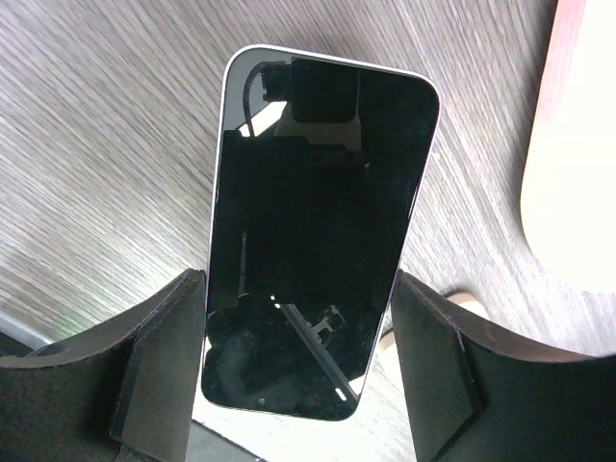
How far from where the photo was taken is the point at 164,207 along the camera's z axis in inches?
6.90

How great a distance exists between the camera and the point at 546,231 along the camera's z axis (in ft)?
0.650

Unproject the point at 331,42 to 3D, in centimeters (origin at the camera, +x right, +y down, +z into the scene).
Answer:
(0.9, -7.9, 15.6)

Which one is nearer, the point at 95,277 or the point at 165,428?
the point at 165,428

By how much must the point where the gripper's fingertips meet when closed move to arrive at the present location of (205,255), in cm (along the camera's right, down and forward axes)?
(-4.9, -0.7, 4.3)

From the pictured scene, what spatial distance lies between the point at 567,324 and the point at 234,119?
0.988 feet

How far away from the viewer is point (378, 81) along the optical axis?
120mm

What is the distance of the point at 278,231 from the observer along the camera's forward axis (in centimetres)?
13.6

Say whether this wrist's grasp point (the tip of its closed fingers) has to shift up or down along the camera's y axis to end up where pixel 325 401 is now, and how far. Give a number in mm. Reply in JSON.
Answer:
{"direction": "down", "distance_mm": 53}

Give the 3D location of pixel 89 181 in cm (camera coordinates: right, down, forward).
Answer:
(-9.5, -2.2, 16.3)

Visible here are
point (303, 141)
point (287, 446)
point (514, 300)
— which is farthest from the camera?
point (287, 446)

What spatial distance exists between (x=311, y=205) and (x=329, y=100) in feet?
0.117

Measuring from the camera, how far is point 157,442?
3.65 inches

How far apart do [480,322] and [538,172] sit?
0.424ft

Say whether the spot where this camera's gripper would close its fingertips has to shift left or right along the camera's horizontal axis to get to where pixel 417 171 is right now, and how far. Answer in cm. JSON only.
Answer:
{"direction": "right", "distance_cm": 4.1}

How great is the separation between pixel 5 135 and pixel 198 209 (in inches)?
3.13

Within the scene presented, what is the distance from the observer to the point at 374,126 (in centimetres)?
12.5

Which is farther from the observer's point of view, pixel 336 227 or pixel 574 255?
pixel 574 255

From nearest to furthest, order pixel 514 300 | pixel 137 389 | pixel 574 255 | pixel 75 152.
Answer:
pixel 137 389 → pixel 75 152 → pixel 574 255 → pixel 514 300

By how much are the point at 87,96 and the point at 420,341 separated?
0.152 m

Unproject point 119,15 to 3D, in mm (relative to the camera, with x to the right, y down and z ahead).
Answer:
(-69, -80, 137)

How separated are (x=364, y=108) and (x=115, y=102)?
0.328ft

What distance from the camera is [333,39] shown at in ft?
0.510

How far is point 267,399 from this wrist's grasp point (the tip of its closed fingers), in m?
0.054

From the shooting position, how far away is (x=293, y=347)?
5.92 inches

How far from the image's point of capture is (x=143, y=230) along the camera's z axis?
7.04 inches
